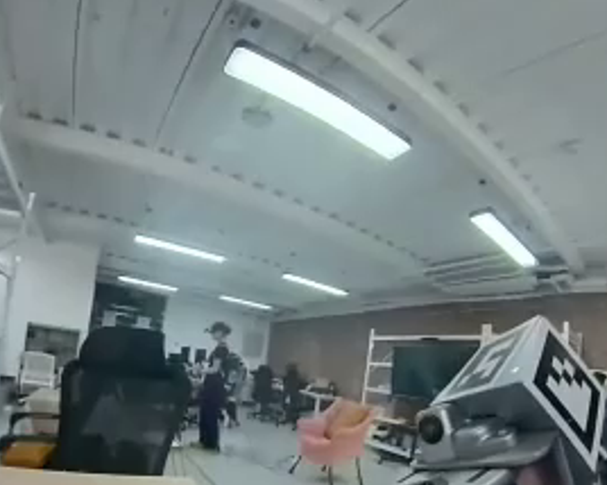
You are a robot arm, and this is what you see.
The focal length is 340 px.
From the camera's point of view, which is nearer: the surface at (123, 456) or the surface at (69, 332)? the surface at (123, 456)
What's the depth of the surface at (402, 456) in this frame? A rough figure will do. around 14 feet
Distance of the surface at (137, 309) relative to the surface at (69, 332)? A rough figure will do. around 4 feet
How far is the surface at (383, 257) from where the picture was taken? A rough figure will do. around 15 feet
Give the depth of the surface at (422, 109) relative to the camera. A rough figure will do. around 7 feet
